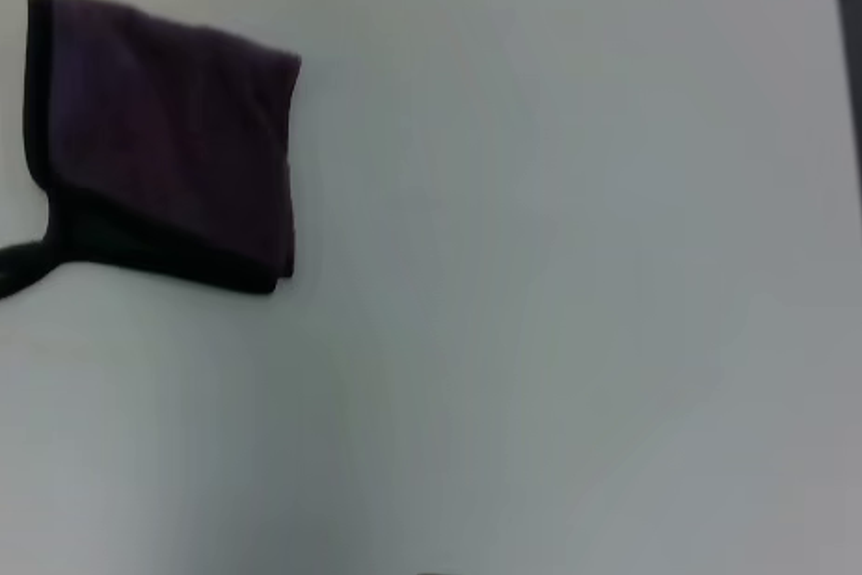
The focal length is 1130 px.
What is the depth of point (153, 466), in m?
0.45
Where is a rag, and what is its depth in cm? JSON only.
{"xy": [164, 142], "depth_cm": 46.3}
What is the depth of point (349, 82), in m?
0.50
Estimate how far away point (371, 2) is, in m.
0.52
